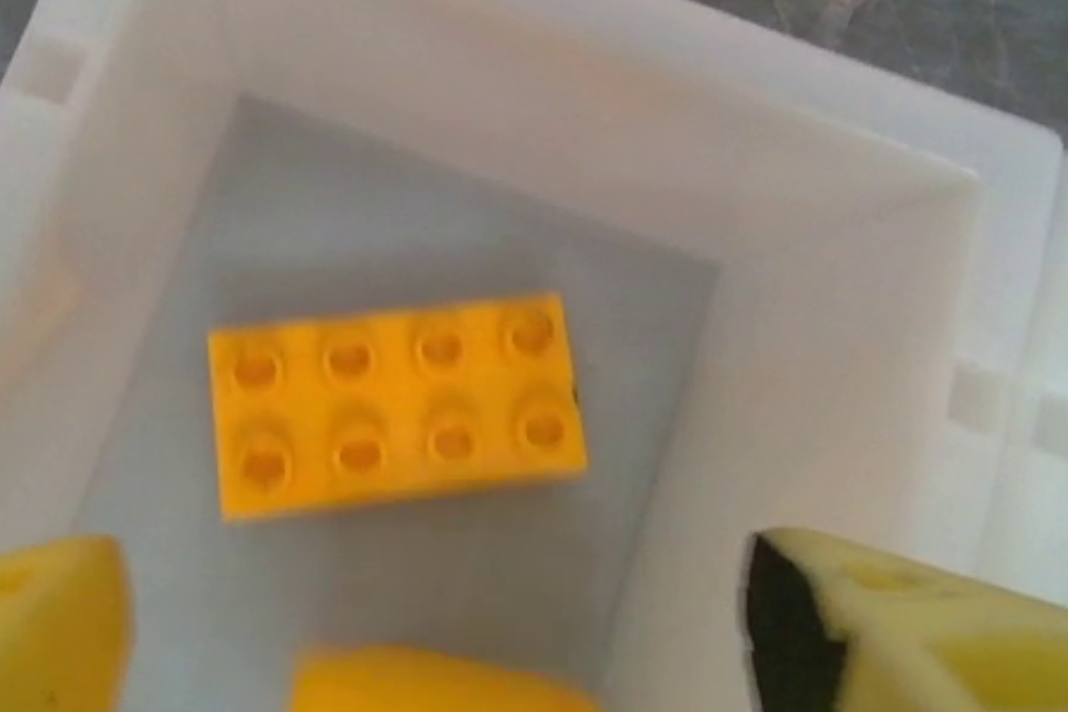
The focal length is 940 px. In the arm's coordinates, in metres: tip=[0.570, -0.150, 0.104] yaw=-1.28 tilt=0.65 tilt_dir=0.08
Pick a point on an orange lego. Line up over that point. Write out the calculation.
Orange lego: at (432, 399)
Where the gripper would land: (367, 504)
Gap right in the image ≈ 0.010 m
Gap up in the image ≈ 0.019 m
Image right, in the arm's axes = (cos(yaw), sin(yaw)) = (cos(-1.28), sin(-1.28)) = (0.287, -0.958)
Image up, in the arm's axes = (-sin(yaw), cos(yaw)) = (0.958, 0.287)
Move = gap right × image right + gap up × image up = 0.010 × (0.287, -0.958) + 0.019 × (0.958, 0.287) = (0.021, -0.004) m
New position = tip + move = (0.570, -0.150) + (0.021, -0.004) = (0.591, -0.154) m
Distance to move = √(0.021² + (-0.004)²) = 0.021 m
Lined up before the move (within 0.02 m)? 0.021 ≥ 0.02, so no
